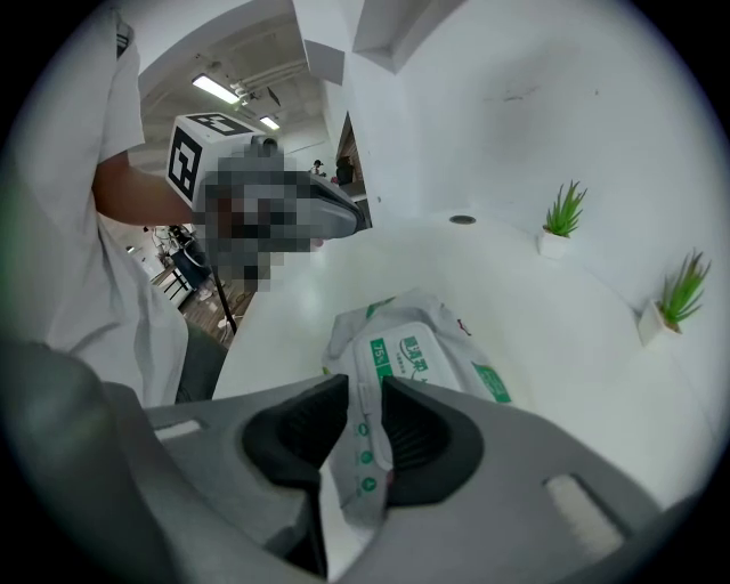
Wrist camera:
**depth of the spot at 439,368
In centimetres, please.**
11.1

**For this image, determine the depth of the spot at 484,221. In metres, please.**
0.362

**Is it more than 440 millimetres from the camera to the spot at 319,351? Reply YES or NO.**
NO

